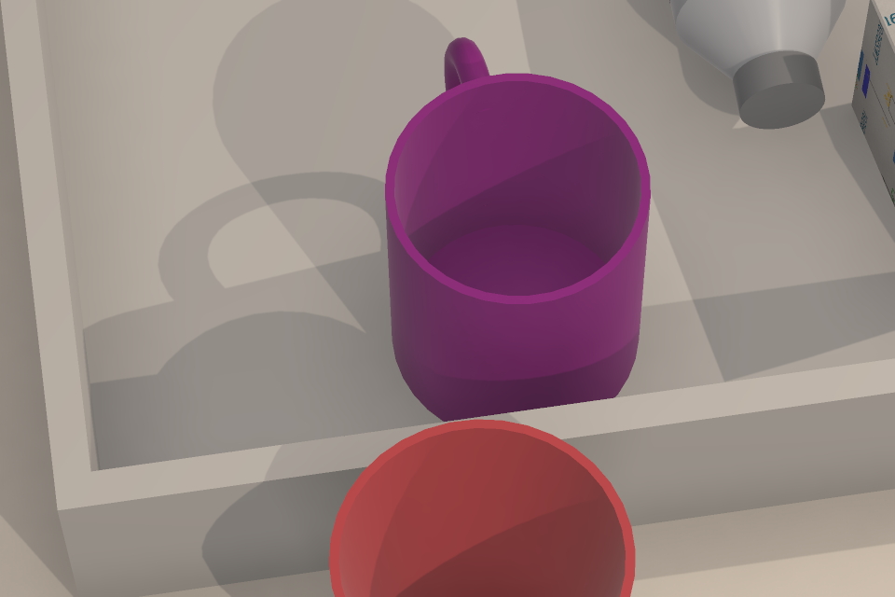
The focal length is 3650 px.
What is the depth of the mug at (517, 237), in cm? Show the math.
Physical size ≈ 11.3 cm
Edges: (517, 74), (517, 410)
Size in pixels = 410 − 74 = 336 px
Depth = focal length × physical size ÷ size in pixels = 3650 × 11.3 ÷ 336 = 122.8 cm
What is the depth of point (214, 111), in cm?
129.2
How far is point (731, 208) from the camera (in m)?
1.272
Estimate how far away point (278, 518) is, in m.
1.171
